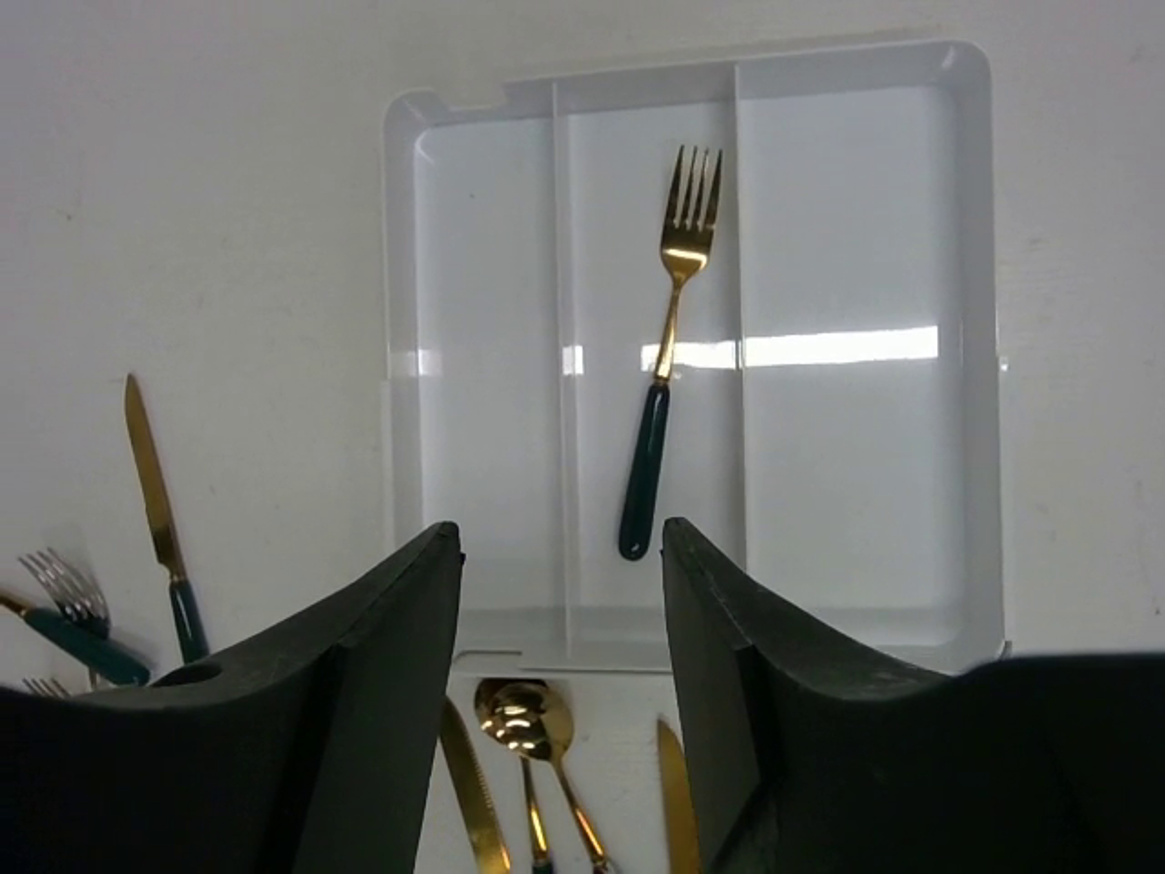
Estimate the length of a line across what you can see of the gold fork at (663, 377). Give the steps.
Real size ≈ 19.5 cm
Opposite edges: (633, 560), (700, 154)
Size in pixels = √((700 − 633)² + (560 − 154)²) = 411 px
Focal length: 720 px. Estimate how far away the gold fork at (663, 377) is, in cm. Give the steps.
Depth = focal length × real size / size in pixels = 720 × 19.5 / 411 = 34.2 cm
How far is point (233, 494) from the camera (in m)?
0.382
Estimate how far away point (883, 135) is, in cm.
32.8
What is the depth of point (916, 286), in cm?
32.7
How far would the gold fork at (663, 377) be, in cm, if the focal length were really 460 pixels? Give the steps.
Depth = focal length × real size / size in pixels = 460 × 19.5 / 411 = 21.8 cm
